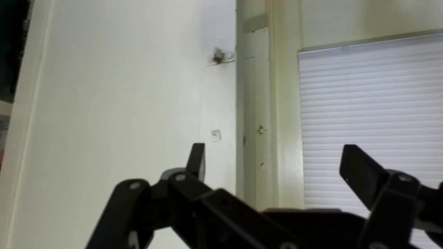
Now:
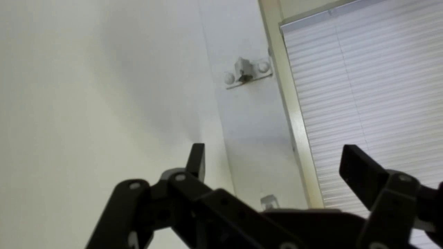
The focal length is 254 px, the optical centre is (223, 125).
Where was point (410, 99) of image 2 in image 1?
[401, 138]
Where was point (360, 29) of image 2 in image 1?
[367, 68]
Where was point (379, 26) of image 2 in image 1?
[385, 69]
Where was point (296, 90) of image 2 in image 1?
[301, 110]
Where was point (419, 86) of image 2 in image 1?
[412, 127]
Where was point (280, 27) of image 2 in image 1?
[298, 53]
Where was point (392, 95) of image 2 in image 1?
[385, 131]
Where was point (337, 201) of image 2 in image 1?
hidden
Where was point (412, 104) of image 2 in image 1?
[402, 142]
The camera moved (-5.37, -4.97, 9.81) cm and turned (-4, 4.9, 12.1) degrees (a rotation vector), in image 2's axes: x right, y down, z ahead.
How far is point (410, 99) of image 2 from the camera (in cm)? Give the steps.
In image 1: (401, 138)
Lens distortion: small
With the camera's turn undone = (401, 138) rotated by (4, -4.9, -12.1) degrees = (368, 87)
Shift in x = 368 - 410 = -42 px
Pixels from centre = 368 - 223 = 145 px
Depth = (focal length × move right - pixels from centre × move ahead) / shift = (254 × (-5.37) - 145 × 9.81) / (-42) = (-1363.98 - 1422.45) / (-42) = -2786.43 / (-42) = 66.3 cm
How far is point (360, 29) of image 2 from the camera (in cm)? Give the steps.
In image 1: (367, 68)
Lens distortion: small
With the camera's turn undone = (367, 68) rotated by (4, -4.9, -12.1) degrees = (326, 26)
Shift in x = 326 - 360 = -34 px
Pixels from centre = 326 - 223 = 103 px
Depth = (focal length × move right - pixels from centre × move ahead) / shift = (254 × (-5.37) - 103 × 9.81) / (-34) = (-1363.98 - 1010.43) / (-34) = -2374.41 / (-34) = 69.8 cm
